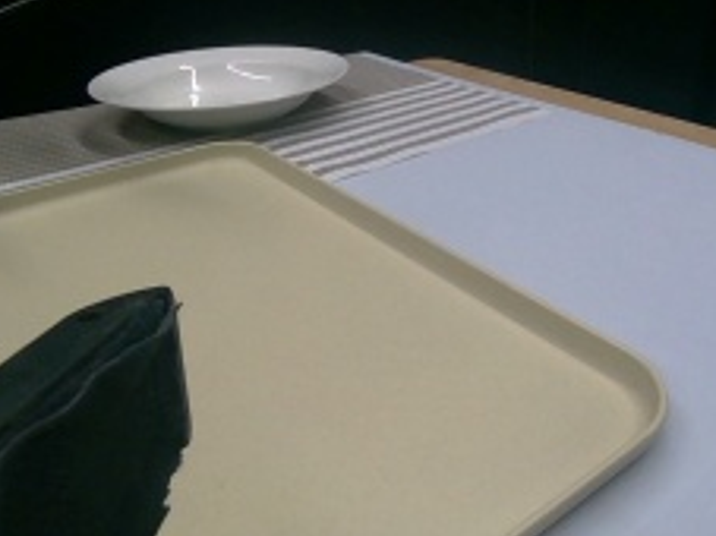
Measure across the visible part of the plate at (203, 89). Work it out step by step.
True size: about 19.2 cm
Opposite edges: (89, 88), (326, 88)
Size in the image = 326 - 89 = 237 px
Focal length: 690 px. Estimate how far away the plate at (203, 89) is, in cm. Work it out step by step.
Distance from the camera = focal length * true size / size in the image = 690 * 19.2 / 237 = 55.9 cm
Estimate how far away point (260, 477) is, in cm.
23.0
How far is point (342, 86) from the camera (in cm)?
65.8
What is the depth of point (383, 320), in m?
0.31
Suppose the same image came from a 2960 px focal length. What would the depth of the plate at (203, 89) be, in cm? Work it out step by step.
Distance from the camera = focal length * true size / size in the image = 2960 * 19.2 / 237 = 239.8 cm
